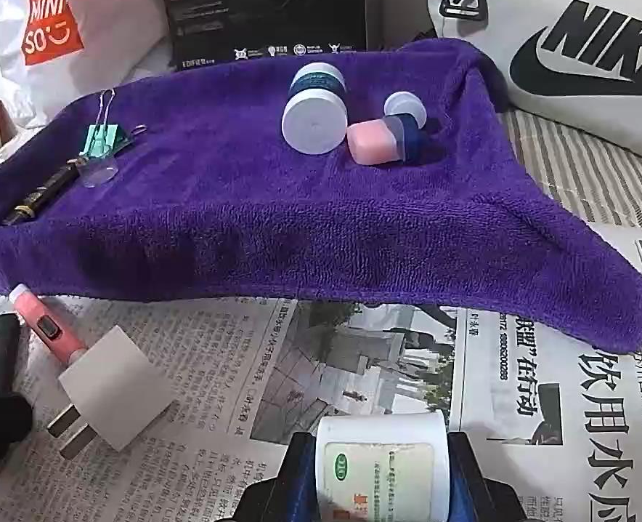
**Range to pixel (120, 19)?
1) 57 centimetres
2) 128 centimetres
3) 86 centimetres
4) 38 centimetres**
4

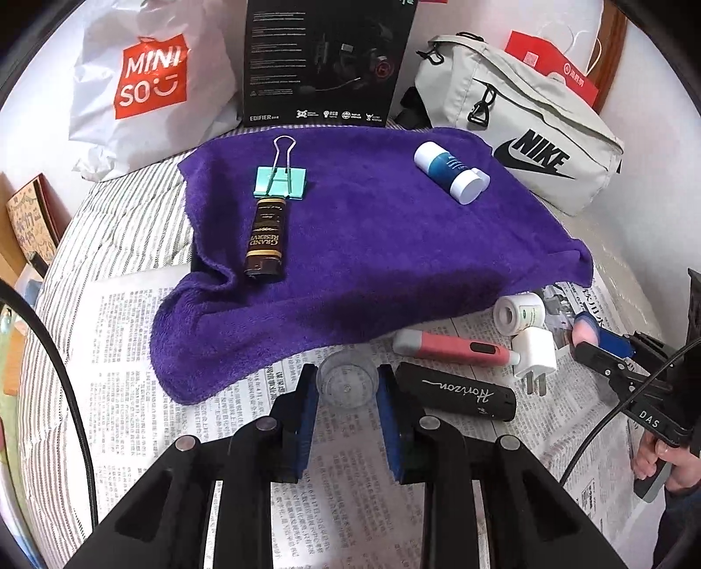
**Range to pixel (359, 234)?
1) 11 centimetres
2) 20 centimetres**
2

